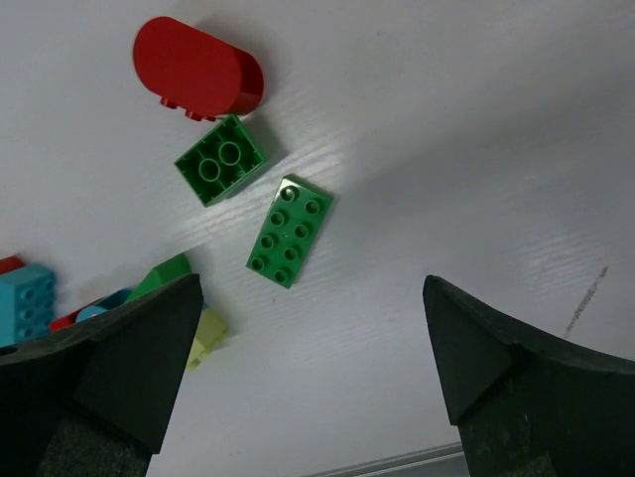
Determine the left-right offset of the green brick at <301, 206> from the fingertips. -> 0.9 centimeters to the left
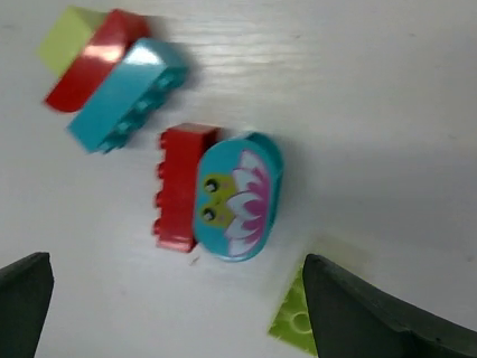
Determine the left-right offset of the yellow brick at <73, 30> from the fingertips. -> 5.5 centimeters to the left
